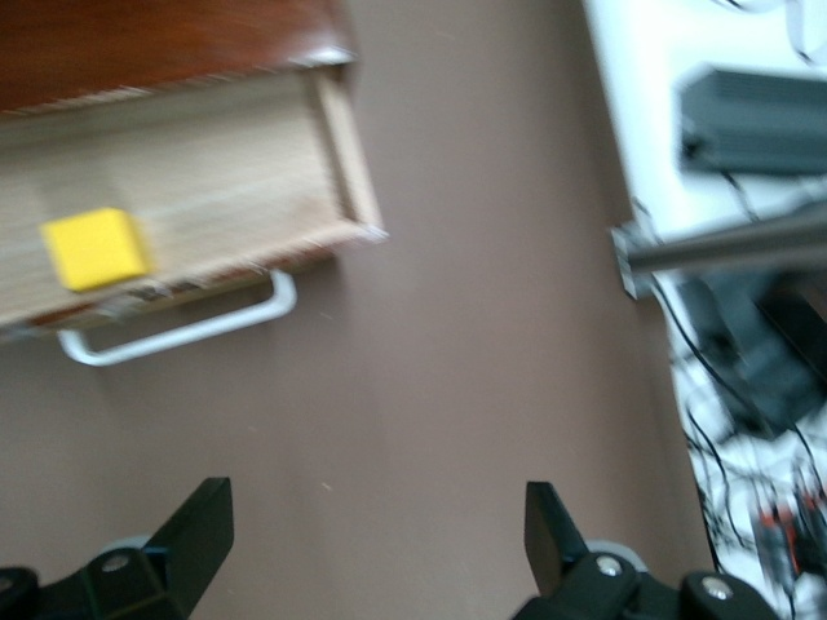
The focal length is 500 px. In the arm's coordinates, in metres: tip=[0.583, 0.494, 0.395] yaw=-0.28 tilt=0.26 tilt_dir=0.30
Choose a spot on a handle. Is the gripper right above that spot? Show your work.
Handle: at (181, 333)
Going straight down, the gripper lands at: (325, 375)
Error right in the picture ≈ -0.119 m
Error up in the picture ≈ 0.050 m
Picture right, in the arm's axes = (cos(yaw), sin(yaw)) = (cos(-0.28), sin(-0.28)) = (0.961, -0.276)
Picture up, in the arm's axes = (-sin(yaw), cos(yaw)) = (0.276, 0.961)
Move = error right · picture right + error up · picture up = -0.119 · (0.961, -0.276) + 0.050 · (0.276, 0.961) = (-0.101, 0.081) m
Target = tip + move = (0.583, 0.494) + (-0.101, 0.081) = (0.482, 0.575) m
Distance to move = √((-0.101)² + 0.081²) = 0.129 m
Lined up (within 0.02 m)? 0.129 ≥ 0.02, so no
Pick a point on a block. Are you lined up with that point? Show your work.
Block: at (92, 247)
Going straight down, the gripper lands at: (325, 375)
Error right in the picture ≈ -0.169 m
Error up in the picture ≈ 0.113 m
Picture right, in the arm's axes = (cos(yaw), sin(yaw)) = (cos(-0.28), sin(-0.28)) = (0.961, -0.276)
Picture up, in the arm's axes = (-sin(yaw), cos(yaw)) = (0.276, 0.961)
Move = error right · picture right + error up · picture up = -0.169 · (0.961, -0.276) + 0.113 · (0.276, 0.961) = (-0.131, 0.155) m
Target = tip + move = (0.583, 0.494) + (-0.131, 0.155) = (0.452, 0.649) m
Distance to move = √((-0.131)² + 0.155²) = 0.203 m
Lined up (within 0.02 m)? 0.203 ≥ 0.02, so no
